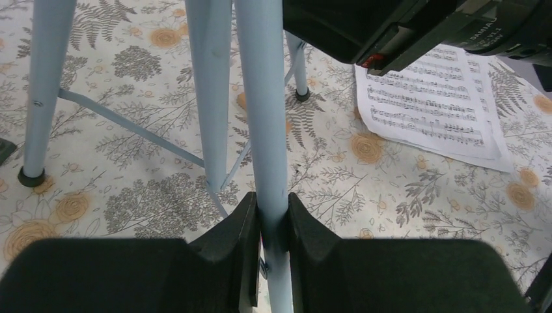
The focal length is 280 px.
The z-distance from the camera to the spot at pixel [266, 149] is 101 millimetres.
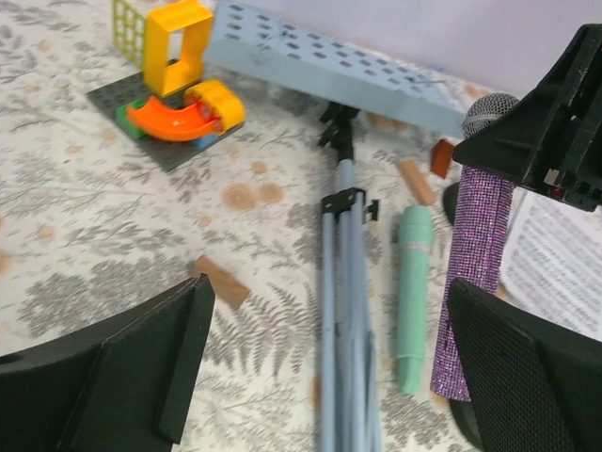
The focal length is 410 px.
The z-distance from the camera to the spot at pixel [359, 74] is 604 millimetres.
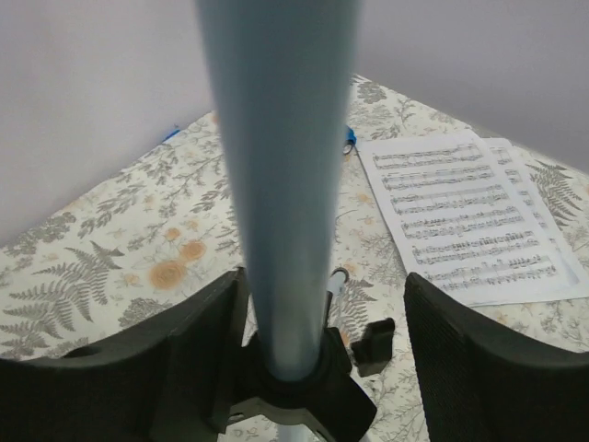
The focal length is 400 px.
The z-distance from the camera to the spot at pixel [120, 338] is 87 millimetres.
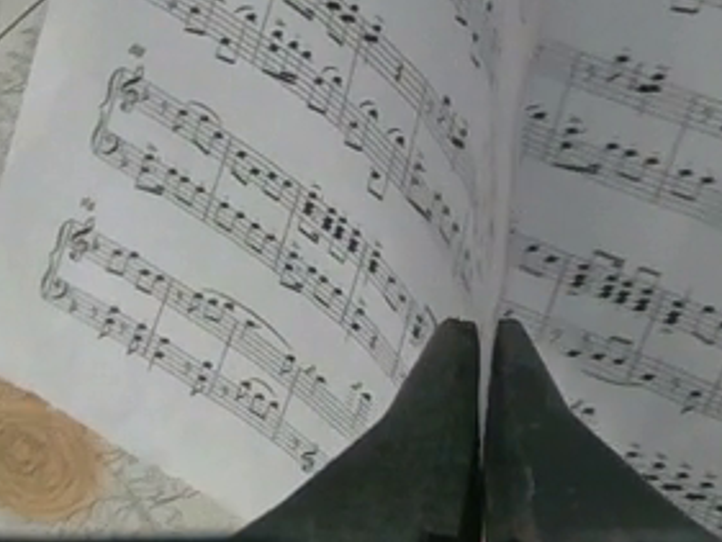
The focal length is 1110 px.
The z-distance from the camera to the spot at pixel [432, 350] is 128 millimetres.
